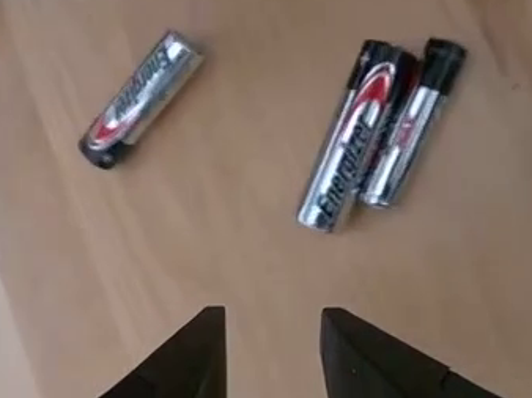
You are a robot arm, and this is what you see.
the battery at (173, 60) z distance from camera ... 0.155 metres
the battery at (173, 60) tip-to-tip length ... 0.049 metres
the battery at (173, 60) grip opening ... 0.014 metres
